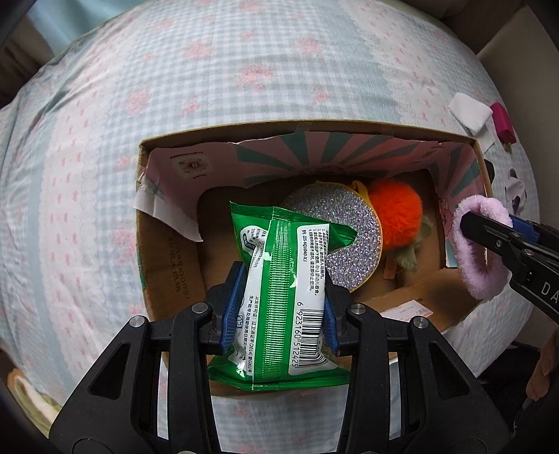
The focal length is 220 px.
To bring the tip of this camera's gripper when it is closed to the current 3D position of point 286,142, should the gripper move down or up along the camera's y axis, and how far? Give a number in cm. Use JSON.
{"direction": "up", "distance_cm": 9.1}

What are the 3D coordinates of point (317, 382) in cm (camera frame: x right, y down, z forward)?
(1.7, 7.8, 7.7)

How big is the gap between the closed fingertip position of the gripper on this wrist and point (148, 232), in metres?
0.095

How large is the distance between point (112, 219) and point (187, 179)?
146 millimetres

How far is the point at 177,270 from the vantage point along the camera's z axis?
163mm

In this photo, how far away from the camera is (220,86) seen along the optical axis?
0.864 ft

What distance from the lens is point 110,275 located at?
21.0cm

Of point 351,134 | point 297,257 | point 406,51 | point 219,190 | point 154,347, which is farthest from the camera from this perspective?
point 406,51

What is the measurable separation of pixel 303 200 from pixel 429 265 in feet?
0.659

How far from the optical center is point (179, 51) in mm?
271

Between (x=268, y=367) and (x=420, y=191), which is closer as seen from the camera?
(x=268, y=367)

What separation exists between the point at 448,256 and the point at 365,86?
0.288 m

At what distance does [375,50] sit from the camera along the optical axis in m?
0.307

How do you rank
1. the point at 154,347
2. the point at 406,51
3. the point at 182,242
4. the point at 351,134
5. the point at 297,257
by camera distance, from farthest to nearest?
the point at 406,51 > the point at 182,242 > the point at 351,134 > the point at 297,257 > the point at 154,347

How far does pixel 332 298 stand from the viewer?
0.090 meters

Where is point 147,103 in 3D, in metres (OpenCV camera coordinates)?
(-0.204, -0.171, 0.251)

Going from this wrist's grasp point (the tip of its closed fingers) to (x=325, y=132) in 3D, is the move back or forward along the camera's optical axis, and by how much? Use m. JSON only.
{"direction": "forward", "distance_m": 0.022}

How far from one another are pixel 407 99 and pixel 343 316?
0.385 m

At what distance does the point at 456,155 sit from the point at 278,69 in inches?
10.88

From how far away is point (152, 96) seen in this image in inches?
10.00

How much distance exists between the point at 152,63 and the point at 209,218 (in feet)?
1.054

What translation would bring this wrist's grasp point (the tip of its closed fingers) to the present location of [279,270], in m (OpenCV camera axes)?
(0.000, -0.008, -0.028)

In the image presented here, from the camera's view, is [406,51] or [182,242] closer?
[182,242]

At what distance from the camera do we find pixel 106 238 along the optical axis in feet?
0.713

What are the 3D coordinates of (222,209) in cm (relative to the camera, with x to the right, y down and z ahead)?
(-6.4, -0.6, 23.2)

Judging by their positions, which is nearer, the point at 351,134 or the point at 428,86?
the point at 351,134

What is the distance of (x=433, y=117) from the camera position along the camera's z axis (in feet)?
0.963
